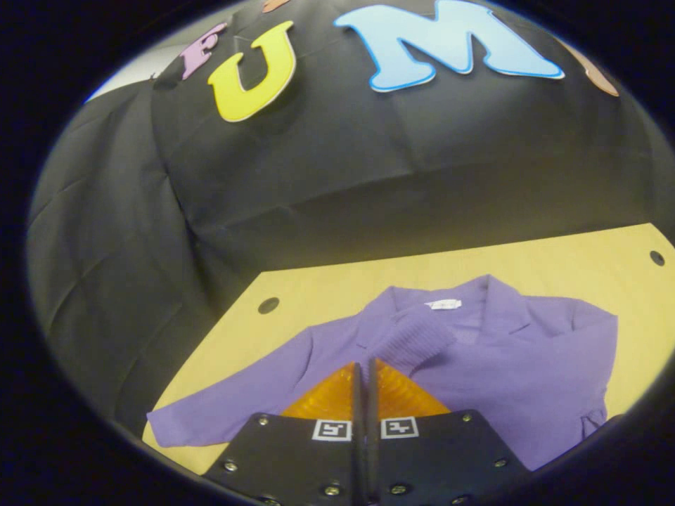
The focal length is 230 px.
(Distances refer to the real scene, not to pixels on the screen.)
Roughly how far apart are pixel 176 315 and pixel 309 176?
0.818 metres

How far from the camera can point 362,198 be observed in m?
0.415

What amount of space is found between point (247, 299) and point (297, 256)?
7.16 inches

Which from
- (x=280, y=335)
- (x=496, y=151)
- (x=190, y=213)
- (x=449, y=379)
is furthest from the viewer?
(x=190, y=213)

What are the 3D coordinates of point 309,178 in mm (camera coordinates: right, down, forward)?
(-61, -172, 440)

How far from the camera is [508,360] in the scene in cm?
15.8

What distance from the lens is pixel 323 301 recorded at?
414mm

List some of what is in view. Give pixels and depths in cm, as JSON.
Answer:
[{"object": "small white tag", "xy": [443, 304], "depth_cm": 27.9}, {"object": "black cloth wall", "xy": [369, 176], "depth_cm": 38.4}, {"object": "purple garment", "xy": [474, 365], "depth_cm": 17.2}]

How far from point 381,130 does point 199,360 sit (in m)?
0.605

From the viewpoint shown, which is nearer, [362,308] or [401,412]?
[401,412]

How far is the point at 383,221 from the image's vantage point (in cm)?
42.3

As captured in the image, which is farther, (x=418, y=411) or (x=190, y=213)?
(x=190, y=213)

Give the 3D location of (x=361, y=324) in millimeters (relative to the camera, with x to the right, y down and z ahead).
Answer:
(33, 118, 313)

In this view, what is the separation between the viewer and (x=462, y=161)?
29.9cm

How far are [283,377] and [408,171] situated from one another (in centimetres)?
41.6

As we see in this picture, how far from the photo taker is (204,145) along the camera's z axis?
50.3 centimetres

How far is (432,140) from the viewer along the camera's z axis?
301 millimetres

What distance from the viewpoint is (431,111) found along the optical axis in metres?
0.271
